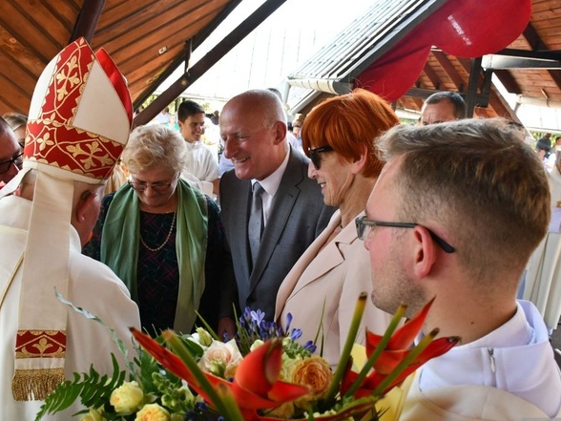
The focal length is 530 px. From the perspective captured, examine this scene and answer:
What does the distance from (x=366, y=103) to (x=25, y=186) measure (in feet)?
3.91

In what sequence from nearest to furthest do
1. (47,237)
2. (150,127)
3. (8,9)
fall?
(47,237) → (150,127) → (8,9)

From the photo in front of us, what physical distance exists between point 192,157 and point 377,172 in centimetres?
358

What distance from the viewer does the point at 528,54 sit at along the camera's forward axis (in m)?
7.97

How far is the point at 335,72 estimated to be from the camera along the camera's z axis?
6059 millimetres

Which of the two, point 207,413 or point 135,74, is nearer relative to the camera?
point 207,413

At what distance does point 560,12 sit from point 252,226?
22.6 feet

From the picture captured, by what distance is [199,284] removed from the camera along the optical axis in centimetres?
243

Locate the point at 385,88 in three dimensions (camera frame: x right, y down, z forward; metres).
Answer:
(1.16, -1.34, 5.82)

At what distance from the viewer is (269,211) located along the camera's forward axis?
2578 mm

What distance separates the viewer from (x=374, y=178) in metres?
1.93

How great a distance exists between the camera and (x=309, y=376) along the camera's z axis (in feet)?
2.39

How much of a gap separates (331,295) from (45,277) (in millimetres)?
884

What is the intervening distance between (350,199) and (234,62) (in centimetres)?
1446

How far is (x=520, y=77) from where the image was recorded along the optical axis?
34.0 ft

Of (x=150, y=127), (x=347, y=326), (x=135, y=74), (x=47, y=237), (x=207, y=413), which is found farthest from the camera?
(x=135, y=74)

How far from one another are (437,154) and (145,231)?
5.76ft

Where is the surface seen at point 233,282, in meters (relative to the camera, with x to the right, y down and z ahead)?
(-0.24, 0.36, 2.65)

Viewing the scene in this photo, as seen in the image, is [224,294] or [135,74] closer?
[224,294]

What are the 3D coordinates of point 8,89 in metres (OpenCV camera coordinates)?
(-2.24, -1.00, 4.30)

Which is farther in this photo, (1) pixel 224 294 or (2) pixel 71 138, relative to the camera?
(1) pixel 224 294

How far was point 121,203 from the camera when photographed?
97.9 inches

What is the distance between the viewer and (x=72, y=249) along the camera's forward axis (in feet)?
4.52
